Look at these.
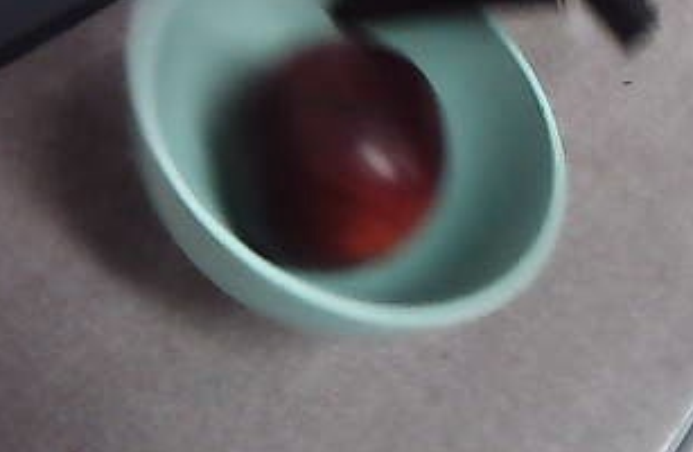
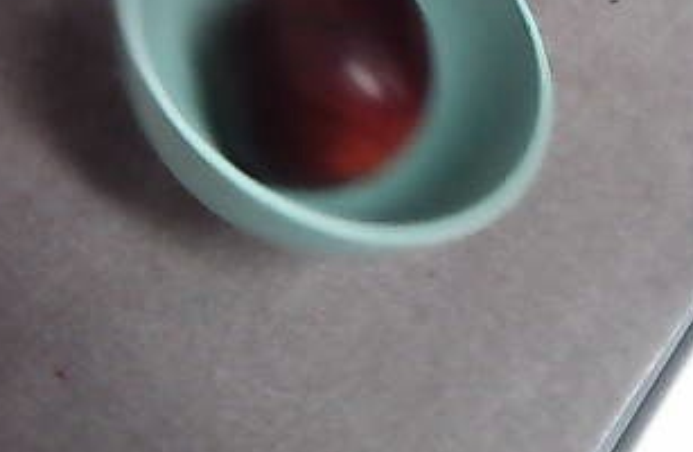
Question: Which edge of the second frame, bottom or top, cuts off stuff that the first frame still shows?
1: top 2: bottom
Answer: 1

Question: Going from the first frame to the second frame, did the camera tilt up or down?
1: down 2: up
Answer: 1

